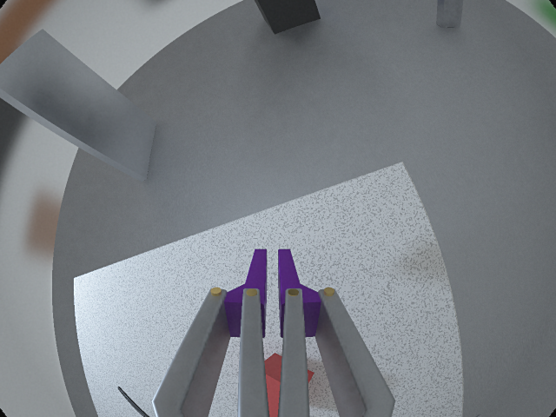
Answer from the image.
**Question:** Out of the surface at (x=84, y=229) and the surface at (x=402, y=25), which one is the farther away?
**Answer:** The surface at (x=84, y=229).

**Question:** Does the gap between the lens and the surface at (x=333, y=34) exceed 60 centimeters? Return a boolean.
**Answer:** True

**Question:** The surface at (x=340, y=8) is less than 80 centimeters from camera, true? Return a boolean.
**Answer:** False

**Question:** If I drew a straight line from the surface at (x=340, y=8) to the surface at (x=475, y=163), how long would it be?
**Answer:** About 192.6 centimeters.

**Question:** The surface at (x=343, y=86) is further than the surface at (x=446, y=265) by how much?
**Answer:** About 41.5 centimeters.

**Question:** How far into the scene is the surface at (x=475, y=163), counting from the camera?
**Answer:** About 64.3 centimeters.

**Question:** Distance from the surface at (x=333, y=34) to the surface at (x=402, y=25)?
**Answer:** About 60.6 centimeters.

